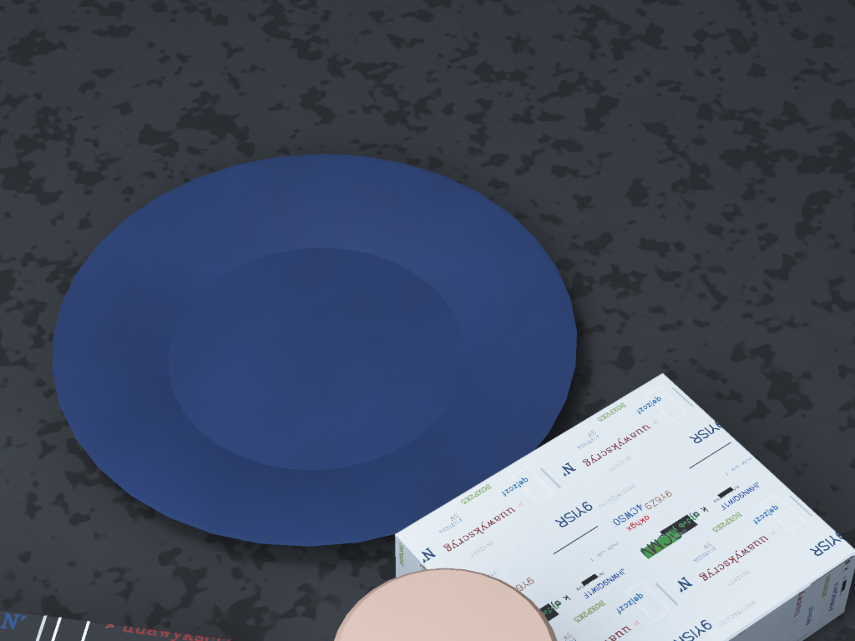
What's the camera's distance to the plate located at x=313, y=348? I need it in cm. No need to be exact.
86 centimetres
From where this photo was taken, how far away is the spot at x=312, y=426? I need it in cm. No need to be exact.
83 centimetres
is the spot at x=175, y=56 closer than 200 centimetres to the camera
yes
I'm checking: the spot at x=573, y=372 further than 41 centimetres from the camera?
yes
